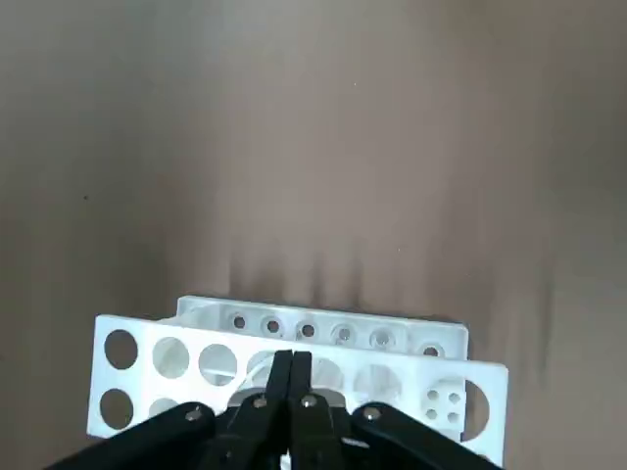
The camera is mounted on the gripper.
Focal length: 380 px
Input: From this vantage point, how far off is the point at [125, 246] (centimeters)? Digits only.
Output: 32.2
Input: Calculate the distance from the point at [513, 18] to the point at [116, 155]. Report lengths in centimeters. Digits only.
Output: 33.0
Input: How far away from the viewer does the point at [256, 314] sit (centimeters)? Digits only.
Output: 29.2
